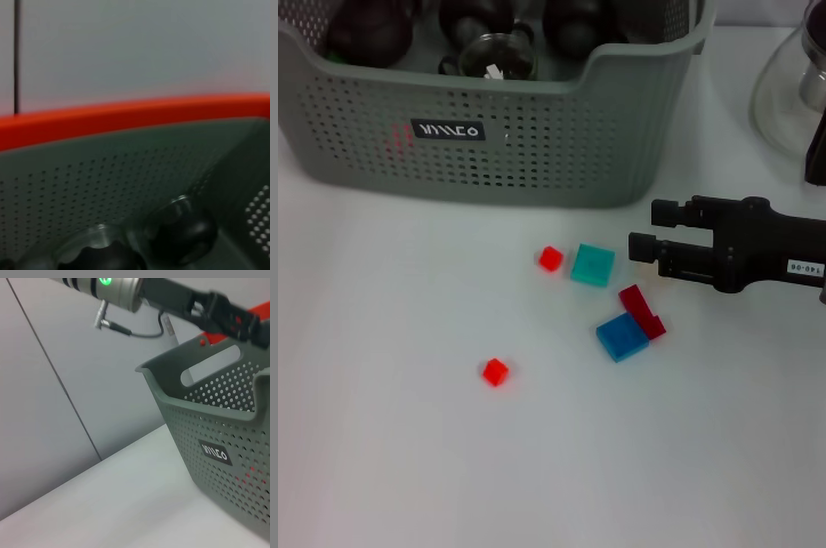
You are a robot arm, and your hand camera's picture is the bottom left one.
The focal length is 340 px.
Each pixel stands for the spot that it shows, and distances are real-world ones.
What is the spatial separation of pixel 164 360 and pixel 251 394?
0.163 meters

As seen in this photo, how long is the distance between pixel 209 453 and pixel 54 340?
0.508 m

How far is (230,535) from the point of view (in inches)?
15.07

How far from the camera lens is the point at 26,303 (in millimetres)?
724

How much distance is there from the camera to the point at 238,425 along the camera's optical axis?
0.274 metres

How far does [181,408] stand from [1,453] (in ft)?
1.738

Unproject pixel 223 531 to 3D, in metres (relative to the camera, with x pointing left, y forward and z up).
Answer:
(-0.102, 0.394, -0.138)

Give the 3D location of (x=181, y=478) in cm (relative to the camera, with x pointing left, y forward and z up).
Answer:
(-7.4, 54.8, -10.6)

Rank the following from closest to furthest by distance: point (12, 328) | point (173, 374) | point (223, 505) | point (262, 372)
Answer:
point (262, 372) → point (223, 505) → point (173, 374) → point (12, 328)

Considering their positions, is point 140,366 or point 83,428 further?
point 83,428

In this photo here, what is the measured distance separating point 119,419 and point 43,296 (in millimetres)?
319

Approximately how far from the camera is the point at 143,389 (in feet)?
2.743

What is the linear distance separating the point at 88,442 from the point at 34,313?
31.0 cm

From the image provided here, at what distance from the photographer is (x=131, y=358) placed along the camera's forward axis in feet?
2.660

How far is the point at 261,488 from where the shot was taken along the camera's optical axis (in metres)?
0.296

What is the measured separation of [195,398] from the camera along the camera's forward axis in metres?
0.523

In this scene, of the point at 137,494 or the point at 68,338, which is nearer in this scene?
the point at 137,494

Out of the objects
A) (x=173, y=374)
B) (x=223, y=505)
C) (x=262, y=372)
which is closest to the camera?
(x=262, y=372)

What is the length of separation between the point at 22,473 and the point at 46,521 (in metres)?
0.187

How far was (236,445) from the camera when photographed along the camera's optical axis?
295 mm

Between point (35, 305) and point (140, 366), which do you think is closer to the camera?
point (140, 366)

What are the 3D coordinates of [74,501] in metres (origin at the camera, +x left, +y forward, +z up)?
(0.112, 0.648, -0.166)

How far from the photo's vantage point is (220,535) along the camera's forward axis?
38.9 cm
